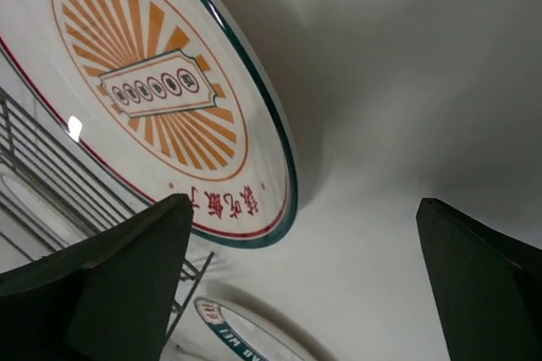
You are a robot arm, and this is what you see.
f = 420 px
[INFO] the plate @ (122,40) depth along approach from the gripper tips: 8.0 centimeters
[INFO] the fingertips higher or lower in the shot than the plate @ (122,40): lower
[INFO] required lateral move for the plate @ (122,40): left
